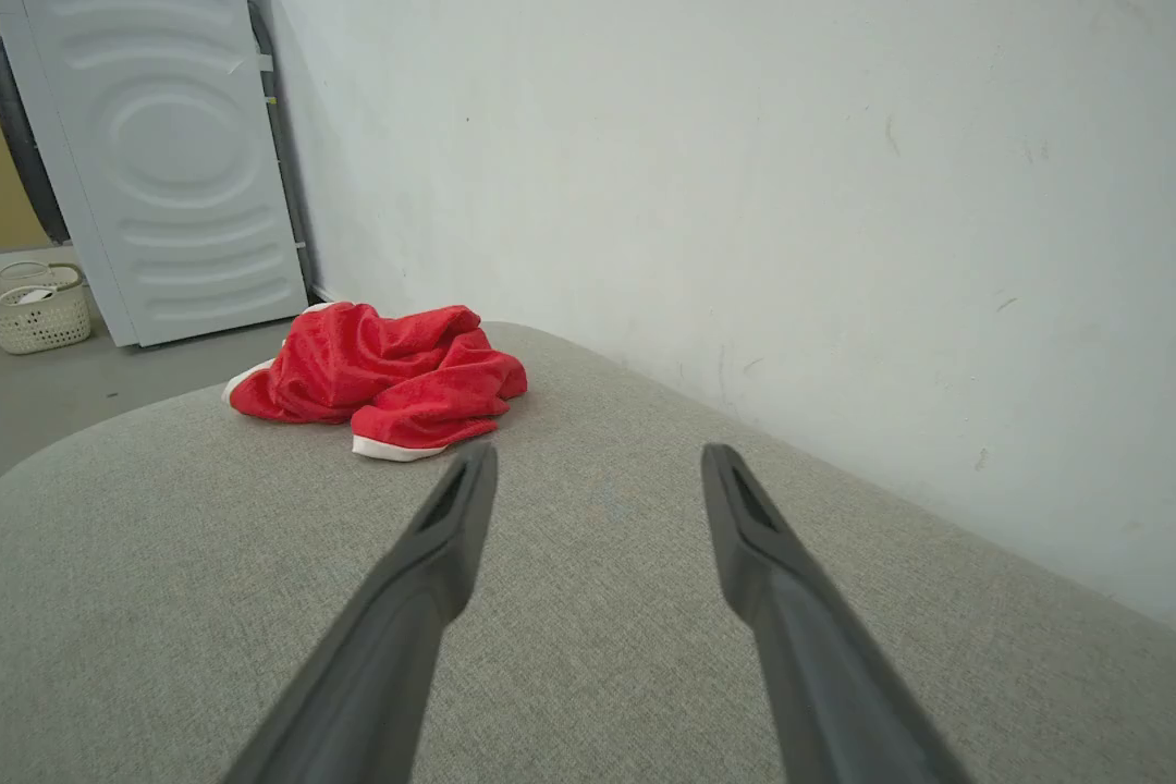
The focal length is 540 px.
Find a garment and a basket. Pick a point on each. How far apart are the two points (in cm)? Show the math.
Garment: pixel (408, 374), depth ≈ 38.7 cm
Basket: pixel (45, 322), depth ≈ 130.9 cm
Difference in the image plane ≈ 131.2 cm
Depth difference = 130.9 − 38.7 = 92.2 cm
Total distance = √(difference in the image plane² + depth difference²) = √(131.2² + 92.2²) = 160.4 cm
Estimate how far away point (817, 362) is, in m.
0.524
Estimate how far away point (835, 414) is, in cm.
52.6
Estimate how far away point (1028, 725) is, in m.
0.213
